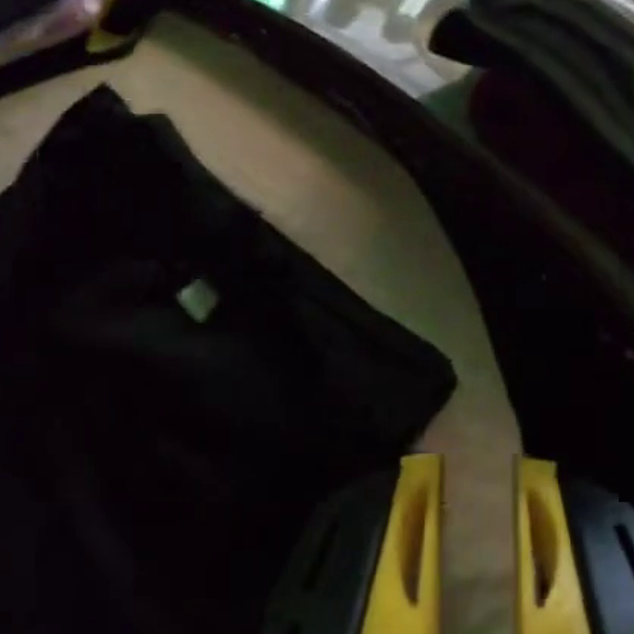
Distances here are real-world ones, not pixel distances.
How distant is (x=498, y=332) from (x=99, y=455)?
0.847 ft

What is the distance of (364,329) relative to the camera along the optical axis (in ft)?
0.856

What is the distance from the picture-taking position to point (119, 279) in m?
0.226

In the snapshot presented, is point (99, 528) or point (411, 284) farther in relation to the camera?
point (411, 284)

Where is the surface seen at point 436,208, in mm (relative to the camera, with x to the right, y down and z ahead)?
(87, -88, 333)

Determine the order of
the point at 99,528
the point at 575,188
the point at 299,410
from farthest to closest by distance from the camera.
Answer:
the point at 575,188
the point at 299,410
the point at 99,528

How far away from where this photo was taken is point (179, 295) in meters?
0.228

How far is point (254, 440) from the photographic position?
203 millimetres

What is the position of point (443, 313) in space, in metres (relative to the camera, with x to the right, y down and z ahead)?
(0.086, -0.005, 0.293)

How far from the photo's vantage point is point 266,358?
0.742 ft

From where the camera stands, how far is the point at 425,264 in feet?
1.011

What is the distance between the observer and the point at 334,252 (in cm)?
29.5

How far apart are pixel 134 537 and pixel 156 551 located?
0.039ft

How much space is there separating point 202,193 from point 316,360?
12.7 cm

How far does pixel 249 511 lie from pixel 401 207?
24.0 cm

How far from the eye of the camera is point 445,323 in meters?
0.289

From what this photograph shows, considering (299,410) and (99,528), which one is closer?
(99,528)

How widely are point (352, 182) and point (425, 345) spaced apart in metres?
0.139

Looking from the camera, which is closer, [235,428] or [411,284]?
[235,428]

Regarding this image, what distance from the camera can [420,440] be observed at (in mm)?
242

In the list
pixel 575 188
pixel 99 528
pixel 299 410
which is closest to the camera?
pixel 99 528

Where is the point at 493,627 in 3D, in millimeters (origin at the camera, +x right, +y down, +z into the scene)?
(93, 177, 185)

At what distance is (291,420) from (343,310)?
0.081 m
